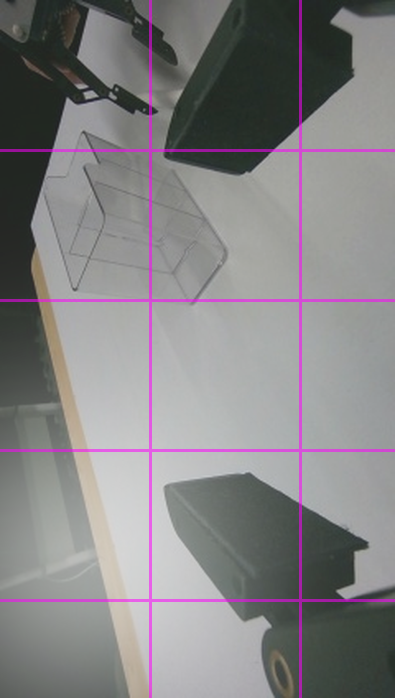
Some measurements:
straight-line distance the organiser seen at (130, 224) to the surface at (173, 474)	218 mm.
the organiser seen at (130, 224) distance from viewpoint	222 mm.
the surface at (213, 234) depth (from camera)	282 mm.
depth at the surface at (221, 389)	279 mm.
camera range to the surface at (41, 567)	1446 mm.
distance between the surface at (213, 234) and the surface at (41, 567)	1655 mm.
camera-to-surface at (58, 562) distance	1487 mm.
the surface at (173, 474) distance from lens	324 mm.
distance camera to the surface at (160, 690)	330 mm.
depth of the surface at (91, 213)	291 mm.
